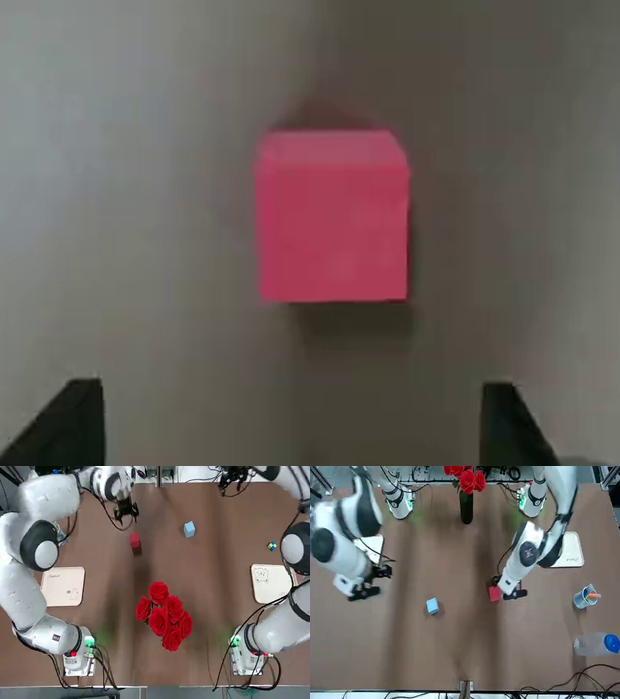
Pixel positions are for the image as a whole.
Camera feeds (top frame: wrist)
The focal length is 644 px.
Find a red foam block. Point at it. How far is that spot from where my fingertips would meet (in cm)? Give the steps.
Where the fingertips would meet: at (296, 392), depth ~ 15.6 cm
Red foam block: at (331, 216), depth ~ 25.2 cm
Forward = object depth - fingertip depth = 25.2 - 15.6 = 9.6 cm
Right of the fingertips ~ 0.9 cm
Down from the fingertips ~ -3.8 cm
Distance = sqrt(forward**2 + right**2 + down**2) = sqrt(9.6**2 + 0.9**2 + (-3.8)**2) = 10.4 cm
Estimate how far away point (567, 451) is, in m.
0.358
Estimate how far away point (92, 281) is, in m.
0.322
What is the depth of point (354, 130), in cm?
30.3
